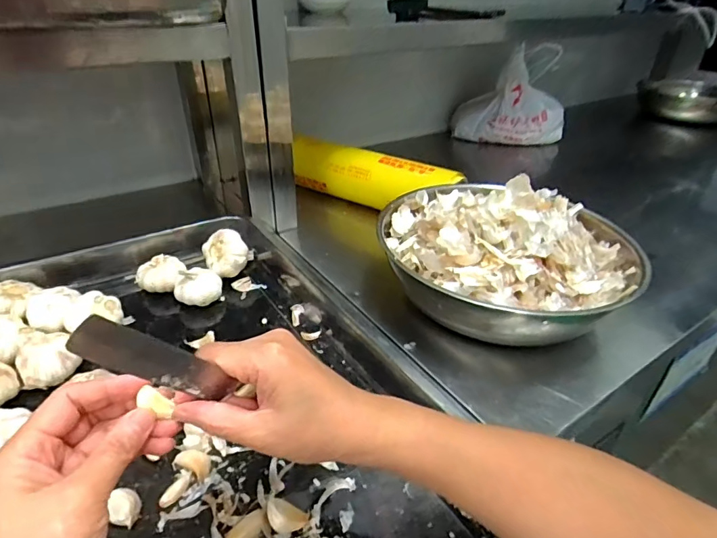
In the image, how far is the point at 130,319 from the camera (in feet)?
1.777

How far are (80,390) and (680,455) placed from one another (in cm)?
170.1

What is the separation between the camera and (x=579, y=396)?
18.65 inches

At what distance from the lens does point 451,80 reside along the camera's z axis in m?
1.292

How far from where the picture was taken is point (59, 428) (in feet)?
0.802

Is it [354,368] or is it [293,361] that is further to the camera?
[354,368]

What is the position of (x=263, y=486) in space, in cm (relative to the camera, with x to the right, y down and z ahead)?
(-7.9, 18.1, 37.0)

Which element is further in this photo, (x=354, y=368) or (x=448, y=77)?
(x=448, y=77)

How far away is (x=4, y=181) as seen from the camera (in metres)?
1.032

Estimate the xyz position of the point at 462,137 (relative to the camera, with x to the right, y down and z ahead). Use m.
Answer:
(0.289, -0.366, 1.240)

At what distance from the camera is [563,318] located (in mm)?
452

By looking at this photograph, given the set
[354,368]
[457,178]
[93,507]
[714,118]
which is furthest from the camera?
[714,118]

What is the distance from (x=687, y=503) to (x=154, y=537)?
36.7cm

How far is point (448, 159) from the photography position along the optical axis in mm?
1432

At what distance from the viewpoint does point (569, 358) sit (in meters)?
0.568

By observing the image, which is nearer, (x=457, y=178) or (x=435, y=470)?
(x=435, y=470)

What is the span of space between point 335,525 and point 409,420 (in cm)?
13.1

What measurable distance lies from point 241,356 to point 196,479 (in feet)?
0.577

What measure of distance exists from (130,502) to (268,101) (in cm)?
52.1

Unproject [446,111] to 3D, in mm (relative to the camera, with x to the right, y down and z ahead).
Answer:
(264, -470, 1332)

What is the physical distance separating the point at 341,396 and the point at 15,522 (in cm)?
16.8

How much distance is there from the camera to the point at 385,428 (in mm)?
275

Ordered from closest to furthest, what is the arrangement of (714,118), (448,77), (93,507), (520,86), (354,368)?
1. (93,507)
2. (354,368)
3. (520,86)
4. (448,77)
5. (714,118)
